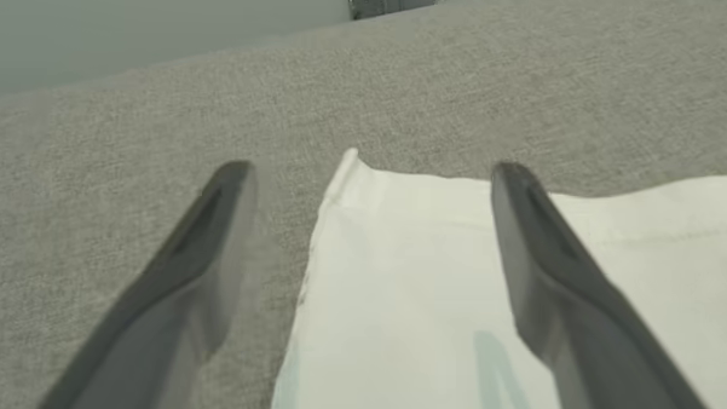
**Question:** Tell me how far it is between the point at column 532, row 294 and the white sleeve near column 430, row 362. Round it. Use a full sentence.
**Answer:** The white sleeve near column 430, row 362 lies at a distance from the point at column 532, row 294 of about 2 inches.

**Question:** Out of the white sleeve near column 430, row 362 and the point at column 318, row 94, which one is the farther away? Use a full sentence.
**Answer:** Depth comparison of the white sleeve near column 430, row 362 and the point at column 318, row 94: the farther is the point at column 318, row 94.

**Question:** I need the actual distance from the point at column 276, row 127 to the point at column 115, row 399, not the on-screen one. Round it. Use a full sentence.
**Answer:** The direct distance between the point at column 276, row 127 and the point at column 115, row 399 works out to 5 inches.

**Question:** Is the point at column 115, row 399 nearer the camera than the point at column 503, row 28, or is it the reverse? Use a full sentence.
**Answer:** Of the point at column 115, row 399 and the point at column 503, row 28, the camera is closer to the point at column 115, row 399.

